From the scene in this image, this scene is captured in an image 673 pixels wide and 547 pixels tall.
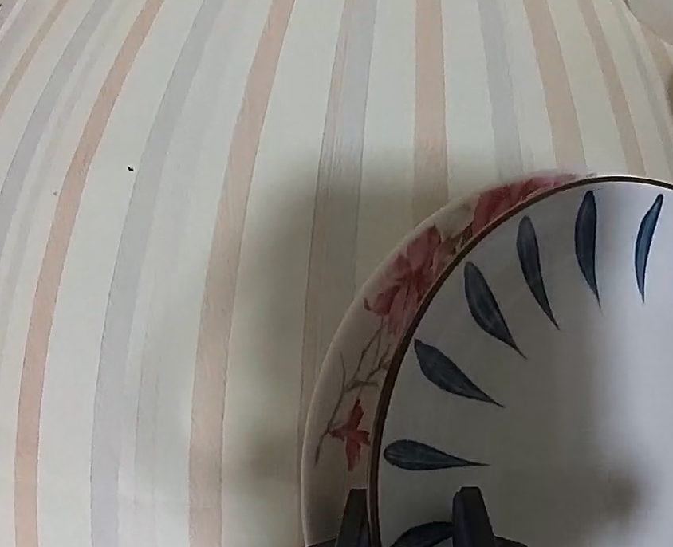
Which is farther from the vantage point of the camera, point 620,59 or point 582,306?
point 620,59

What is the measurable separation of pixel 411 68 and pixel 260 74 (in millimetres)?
71

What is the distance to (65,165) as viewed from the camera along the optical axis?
0.211 metres

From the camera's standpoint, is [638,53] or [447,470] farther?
[638,53]

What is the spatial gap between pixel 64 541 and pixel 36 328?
8.7 centimetres

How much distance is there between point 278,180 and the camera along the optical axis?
199mm

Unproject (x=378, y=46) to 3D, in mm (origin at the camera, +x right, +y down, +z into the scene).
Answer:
(17, -115, 228)

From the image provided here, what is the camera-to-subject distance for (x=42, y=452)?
16.2 cm

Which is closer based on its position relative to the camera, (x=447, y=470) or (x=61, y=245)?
(x=447, y=470)

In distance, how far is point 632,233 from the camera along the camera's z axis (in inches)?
5.35

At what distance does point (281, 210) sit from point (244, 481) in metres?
0.102

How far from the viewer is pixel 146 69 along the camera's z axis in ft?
0.756

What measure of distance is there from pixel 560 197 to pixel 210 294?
126mm

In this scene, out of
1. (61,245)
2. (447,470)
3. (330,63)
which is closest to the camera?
(447,470)

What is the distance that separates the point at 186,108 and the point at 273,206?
74mm

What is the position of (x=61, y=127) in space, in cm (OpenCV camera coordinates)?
(-14.5, -8.2, 22.0)

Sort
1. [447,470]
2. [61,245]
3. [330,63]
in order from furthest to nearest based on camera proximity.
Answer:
1. [330,63]
2. [61,245]
3. [447,470]

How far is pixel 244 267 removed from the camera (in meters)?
0.185

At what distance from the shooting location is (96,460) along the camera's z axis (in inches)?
6.32

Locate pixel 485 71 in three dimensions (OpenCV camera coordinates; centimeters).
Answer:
(6.8, -10.3, 22.1)

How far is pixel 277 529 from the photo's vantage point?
5.92 inches

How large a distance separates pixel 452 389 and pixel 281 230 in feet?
0.316

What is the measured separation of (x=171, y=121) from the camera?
215 mm
